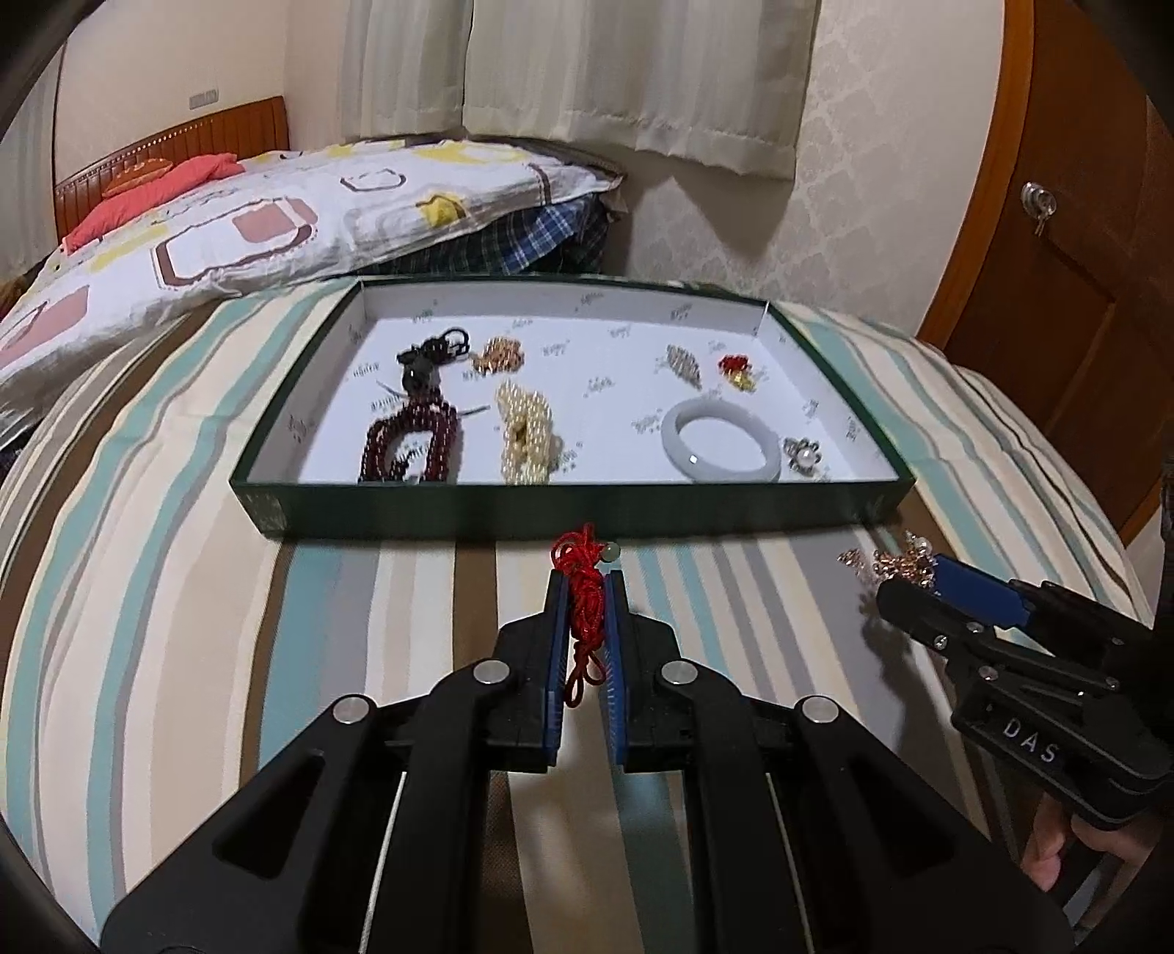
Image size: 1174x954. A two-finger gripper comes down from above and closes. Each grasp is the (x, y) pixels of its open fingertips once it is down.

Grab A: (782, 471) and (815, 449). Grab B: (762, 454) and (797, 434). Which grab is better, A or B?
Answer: A

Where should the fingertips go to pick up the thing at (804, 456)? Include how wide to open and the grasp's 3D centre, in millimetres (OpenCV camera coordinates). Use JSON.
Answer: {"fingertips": [[779, 465], [824, 464]], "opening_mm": 35, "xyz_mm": [123, -5, 238]}

